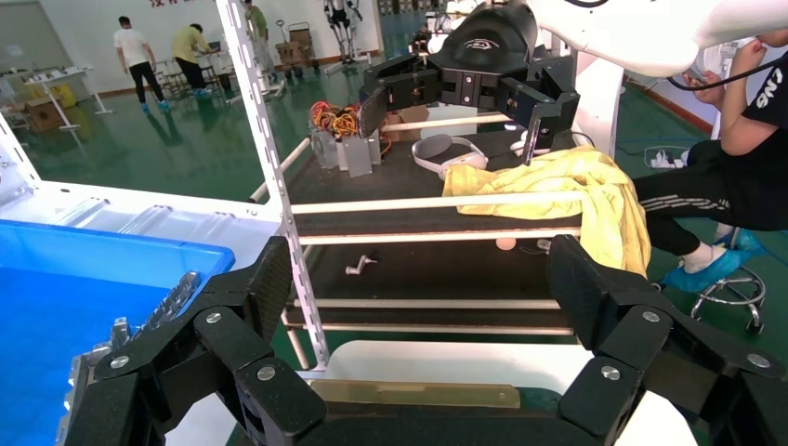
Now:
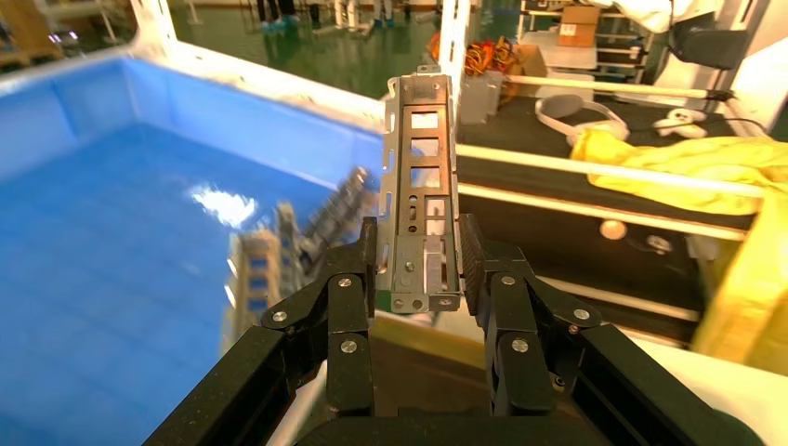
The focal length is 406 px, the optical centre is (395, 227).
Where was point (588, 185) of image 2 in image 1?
[457, 214]
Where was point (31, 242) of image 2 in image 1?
out of view
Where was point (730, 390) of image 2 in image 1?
[556, 368]
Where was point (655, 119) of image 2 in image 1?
[512, 142]
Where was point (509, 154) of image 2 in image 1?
[384, 202]
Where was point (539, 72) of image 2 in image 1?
[419, 117]
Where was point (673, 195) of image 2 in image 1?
[521, 210]
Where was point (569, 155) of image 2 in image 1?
[442, 189]
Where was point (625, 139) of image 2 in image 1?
[485, 167]
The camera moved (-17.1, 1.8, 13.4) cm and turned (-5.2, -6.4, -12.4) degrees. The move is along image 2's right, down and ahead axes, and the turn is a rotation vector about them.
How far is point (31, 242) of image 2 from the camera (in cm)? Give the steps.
Match in image 1: out of view, so can't triangulate
Estimated depth ~ 30.4 cm
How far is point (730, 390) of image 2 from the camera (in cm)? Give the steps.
Match in image 1: (556, 368)
Lens distortion: small
With the camera's turn undone = (556, 368) rotated by (5.2, 6.4, 12.4) degrees = (573, 370)
Parallax in x = 573 - 730 = -157 px
Pixels from centre = 573 - 395 = 178 px
Depth = (focal length * move right - pixels from centre * move ahead) / parallax = (406 * (-17.1) - 178 * 13.4) / (-157) = (-6942.6 - 2385.2) / (-157) = -9327.8 / (-157) = 59.4 cm
